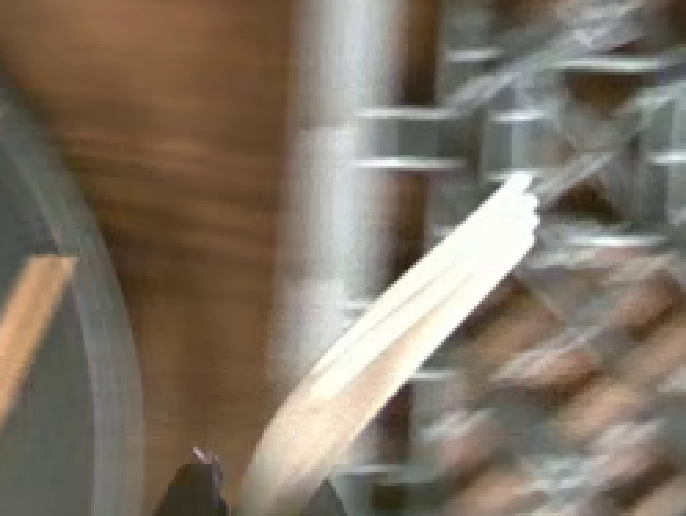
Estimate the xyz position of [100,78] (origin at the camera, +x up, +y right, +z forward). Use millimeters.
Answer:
(60, -82, 292)

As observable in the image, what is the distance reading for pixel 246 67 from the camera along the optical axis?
0.965 ft

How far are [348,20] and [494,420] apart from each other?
0.14 m

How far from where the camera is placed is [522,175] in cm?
28.9

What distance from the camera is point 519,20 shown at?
0.935ft

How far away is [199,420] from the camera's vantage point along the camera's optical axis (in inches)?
11.95

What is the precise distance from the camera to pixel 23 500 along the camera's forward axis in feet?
0.98

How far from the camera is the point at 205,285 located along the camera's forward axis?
300 millimetres

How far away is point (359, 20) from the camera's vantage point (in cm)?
28.1

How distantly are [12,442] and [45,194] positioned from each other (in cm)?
8.5

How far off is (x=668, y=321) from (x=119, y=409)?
0.594 ft

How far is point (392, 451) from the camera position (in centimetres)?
30.0

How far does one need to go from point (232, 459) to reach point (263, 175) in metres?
0.10

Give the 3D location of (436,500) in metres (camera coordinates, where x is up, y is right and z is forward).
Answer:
(-0.078, 0.029, 0.303)
